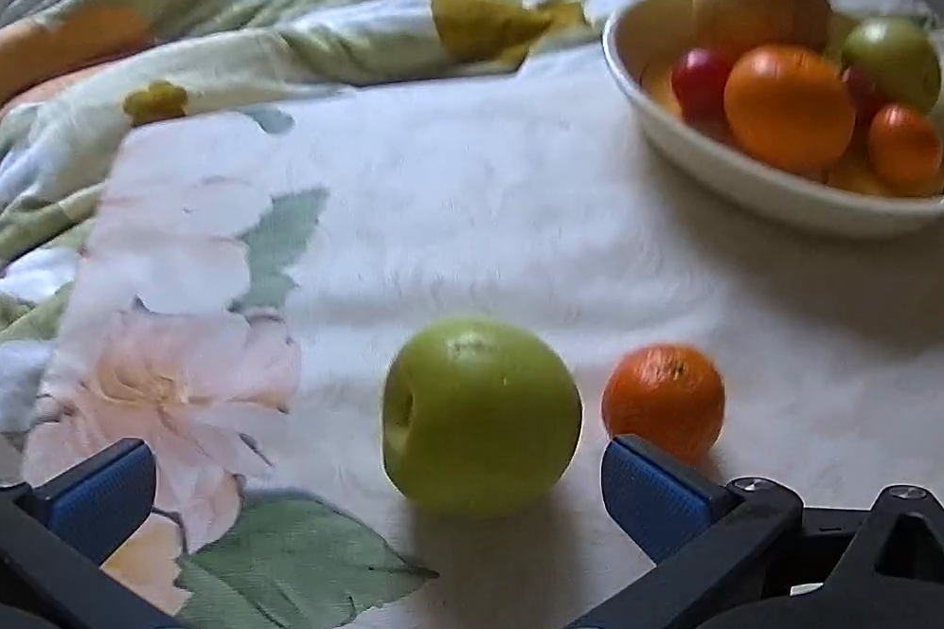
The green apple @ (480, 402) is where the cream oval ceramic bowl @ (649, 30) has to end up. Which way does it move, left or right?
left

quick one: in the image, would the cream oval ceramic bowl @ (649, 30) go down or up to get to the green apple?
down

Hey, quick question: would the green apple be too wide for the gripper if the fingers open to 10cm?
no

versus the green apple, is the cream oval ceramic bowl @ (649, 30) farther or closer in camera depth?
farther

